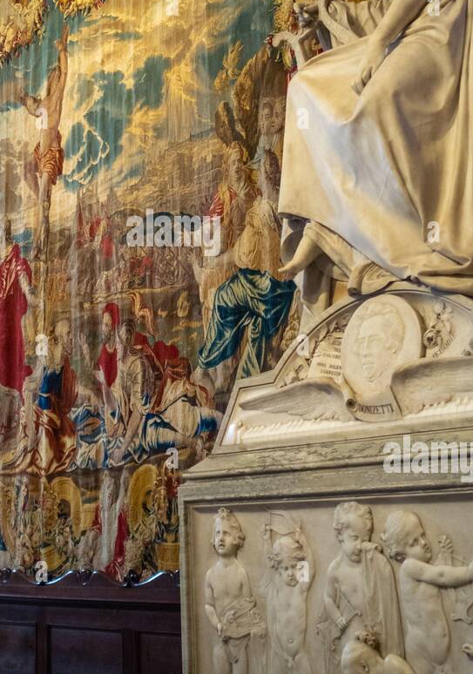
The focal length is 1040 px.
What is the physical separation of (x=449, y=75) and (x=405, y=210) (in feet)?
1.71

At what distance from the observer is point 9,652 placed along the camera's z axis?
7194mm

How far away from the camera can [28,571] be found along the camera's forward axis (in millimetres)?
7109

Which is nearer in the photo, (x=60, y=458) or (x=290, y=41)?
(x=290, y=41)

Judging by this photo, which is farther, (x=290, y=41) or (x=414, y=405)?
(x=290, y=41)

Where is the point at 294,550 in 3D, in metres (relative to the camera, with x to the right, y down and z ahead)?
(0.20, 0.74, 3.69)

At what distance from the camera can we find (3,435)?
7582 mm

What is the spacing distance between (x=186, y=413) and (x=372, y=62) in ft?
9.43

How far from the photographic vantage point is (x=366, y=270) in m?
3.87

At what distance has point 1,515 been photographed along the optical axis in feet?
24.5

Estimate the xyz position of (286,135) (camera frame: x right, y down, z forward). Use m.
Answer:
(0.20, -0.82, 4.19)

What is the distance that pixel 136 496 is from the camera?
20.9 feet

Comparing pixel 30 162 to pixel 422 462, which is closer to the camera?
pixel 422 462

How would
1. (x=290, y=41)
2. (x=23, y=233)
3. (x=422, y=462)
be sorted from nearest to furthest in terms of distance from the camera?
(x=422, y=462), (x=290, y=41), (x=23, y=233)

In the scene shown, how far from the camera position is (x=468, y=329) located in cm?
349

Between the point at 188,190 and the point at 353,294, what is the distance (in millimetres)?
2743

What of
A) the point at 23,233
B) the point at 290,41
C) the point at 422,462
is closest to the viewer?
the point at 422,462

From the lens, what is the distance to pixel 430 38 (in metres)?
3.78

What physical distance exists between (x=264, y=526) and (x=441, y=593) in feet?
2.64

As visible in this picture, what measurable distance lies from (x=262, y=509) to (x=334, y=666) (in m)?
0.61

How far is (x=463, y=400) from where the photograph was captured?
11.1 ft

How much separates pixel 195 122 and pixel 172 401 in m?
1.75

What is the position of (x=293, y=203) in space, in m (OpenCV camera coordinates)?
(0.23, -0.54, 4.15)
